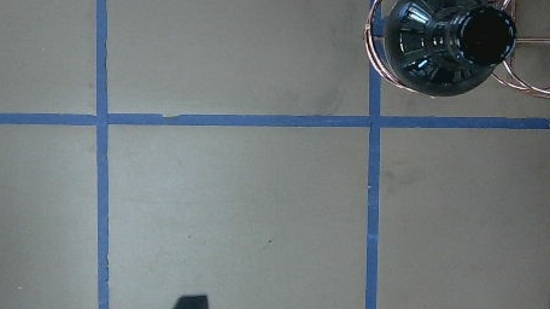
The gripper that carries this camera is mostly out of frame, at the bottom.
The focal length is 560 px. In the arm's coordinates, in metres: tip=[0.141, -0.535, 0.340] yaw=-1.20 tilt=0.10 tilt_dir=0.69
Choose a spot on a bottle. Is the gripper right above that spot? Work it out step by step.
Bottle: pixel (448, 38)
Spot straight below the gripper: (362, 166)
Gap right in the picture ≈ 0.037 m
Gap up in the picture ≈ 0.087 m
Picture right, in the arm's axes = (cos(yaw), sin(yaw)) = (cos(-1.20), sin(-1.20)) = (0.362, -0.932)
Picture up, in the arm's axes = (-sin(yaw), cos(yaw)) = (0.932, 0.362)
Move = gap right · picture right + gap up · picture up = 0.037 · (0.362, -0.932) + 0.087 · (0.932, 0.362) = (0.094, -0.003) m
Goal = tip + move = (0.141, -0.535) + (0.094, -0.003) = (0.235, -0.538) m
Distance to move = √(0.094² + (-0.003)²) = 0.094 m
Lined up (within 0.02 m)? 0.094 ≥ 0.02, so no
